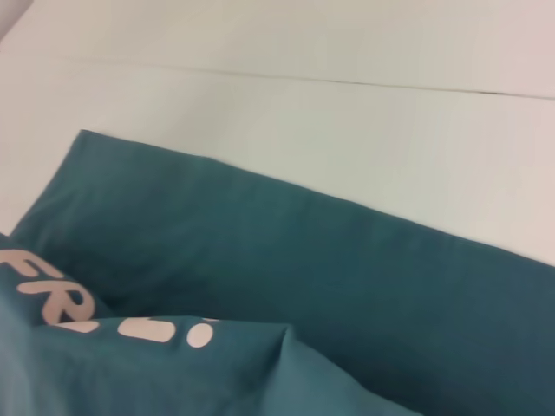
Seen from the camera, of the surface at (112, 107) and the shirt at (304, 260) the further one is the surface at (112, 107).
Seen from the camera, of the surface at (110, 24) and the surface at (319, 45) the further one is the surface at (110, 24).
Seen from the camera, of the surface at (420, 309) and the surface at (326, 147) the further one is the surface at (326, 147).
